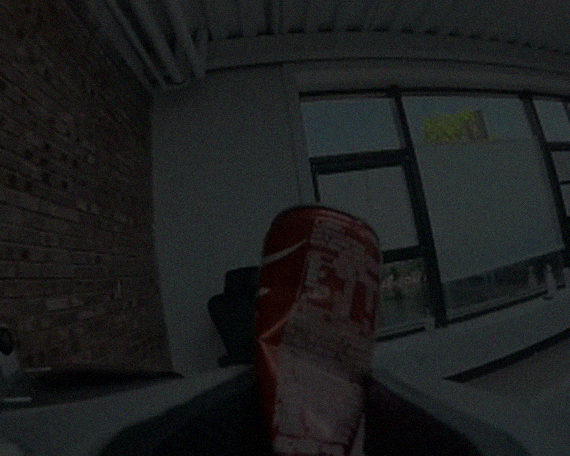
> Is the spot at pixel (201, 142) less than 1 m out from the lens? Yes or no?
No
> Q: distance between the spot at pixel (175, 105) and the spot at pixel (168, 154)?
0.39 m
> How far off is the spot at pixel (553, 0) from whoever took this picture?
1.45 m
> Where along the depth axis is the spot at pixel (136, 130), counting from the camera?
1.79 m
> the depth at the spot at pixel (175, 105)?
2.09 m
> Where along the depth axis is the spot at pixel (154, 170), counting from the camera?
2.02 m
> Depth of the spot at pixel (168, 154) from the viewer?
2.03 m
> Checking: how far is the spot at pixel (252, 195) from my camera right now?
2.00 m
